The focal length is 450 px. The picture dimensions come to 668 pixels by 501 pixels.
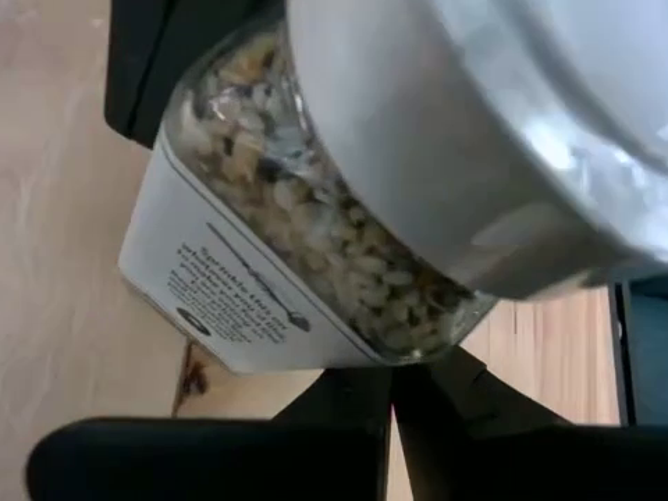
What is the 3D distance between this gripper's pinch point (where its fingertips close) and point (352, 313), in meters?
0.04

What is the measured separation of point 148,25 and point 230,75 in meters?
0.03

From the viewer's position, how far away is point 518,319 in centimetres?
21.4

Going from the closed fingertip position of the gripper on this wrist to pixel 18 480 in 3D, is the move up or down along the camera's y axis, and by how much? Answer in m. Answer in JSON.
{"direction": "down", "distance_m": 0.035}

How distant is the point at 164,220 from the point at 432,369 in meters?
0.05

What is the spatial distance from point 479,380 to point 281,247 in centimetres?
3.6

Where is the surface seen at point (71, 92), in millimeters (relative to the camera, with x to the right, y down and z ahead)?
(-78, -47, 134)

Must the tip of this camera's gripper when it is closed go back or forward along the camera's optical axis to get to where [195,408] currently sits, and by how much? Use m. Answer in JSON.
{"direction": "forward", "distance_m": 0.020}

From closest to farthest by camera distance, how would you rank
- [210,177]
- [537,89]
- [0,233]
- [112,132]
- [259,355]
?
1. [537,89]
2. [210,177]
3. [259,355]
4. [0,233]
5. [112,132]

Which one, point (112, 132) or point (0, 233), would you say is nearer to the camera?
point (0, 233)

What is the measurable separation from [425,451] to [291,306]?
31mm

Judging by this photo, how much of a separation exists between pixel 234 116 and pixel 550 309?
21.2cm

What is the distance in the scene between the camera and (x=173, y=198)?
0.07 m

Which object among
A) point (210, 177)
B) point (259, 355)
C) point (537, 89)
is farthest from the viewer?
point (259, 355)

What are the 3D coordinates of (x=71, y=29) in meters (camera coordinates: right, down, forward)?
(-0.081, -0.068, 0.138)

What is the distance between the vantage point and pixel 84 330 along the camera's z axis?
12.0 centimetres

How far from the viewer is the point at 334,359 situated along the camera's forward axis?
7.5 centimetres

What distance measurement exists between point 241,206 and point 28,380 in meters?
0.09

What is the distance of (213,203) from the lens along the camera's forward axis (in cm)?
6.6

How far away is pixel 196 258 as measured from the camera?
0.08 metres

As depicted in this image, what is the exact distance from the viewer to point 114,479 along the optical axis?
0.117 feet

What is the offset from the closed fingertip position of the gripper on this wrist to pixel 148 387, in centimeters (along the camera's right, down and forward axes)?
(-6.2, 1.8, 1.5)

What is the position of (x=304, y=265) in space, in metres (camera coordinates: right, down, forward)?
(-0.004, 0.002, 0.065)

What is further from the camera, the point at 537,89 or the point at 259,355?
the point at 259,355

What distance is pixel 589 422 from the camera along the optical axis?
225 mm

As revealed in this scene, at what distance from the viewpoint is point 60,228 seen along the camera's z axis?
0.405 ft

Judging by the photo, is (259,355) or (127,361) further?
(127,361)
